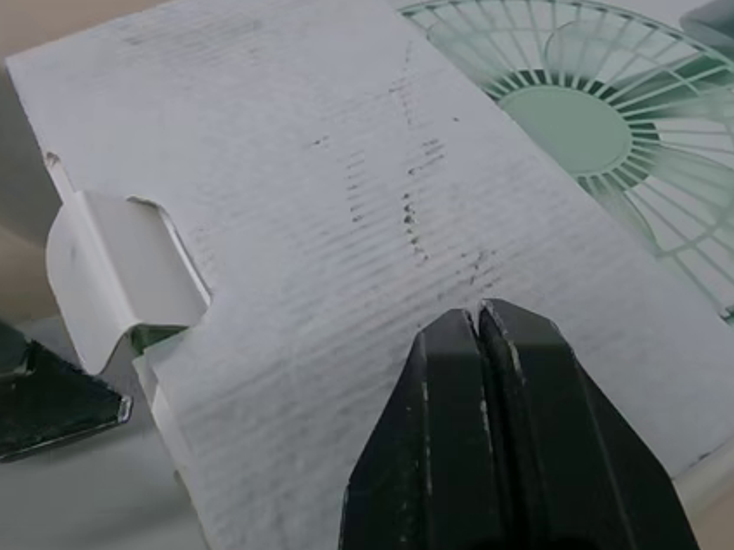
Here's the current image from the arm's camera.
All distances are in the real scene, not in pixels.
Judging from the image, how far is the spot at <651, 221> from the spot at <304, 333>?

6.9 cm

How far is the spot at <158, 66> from me, looking through this camera?

14.5 cm

Does the spot at <304, 49> appear deeper in the image than the spot at <651, 221>? Return a boolean.

true

Is the spot at <191, 130> in excess of 22 cm from the lens? Return a boolean.

false

Tell me the distance from the viewpoint to the spot at <358, 521>.

6.3 cm

The spot at <205, 360> — depth?

10.2 cm

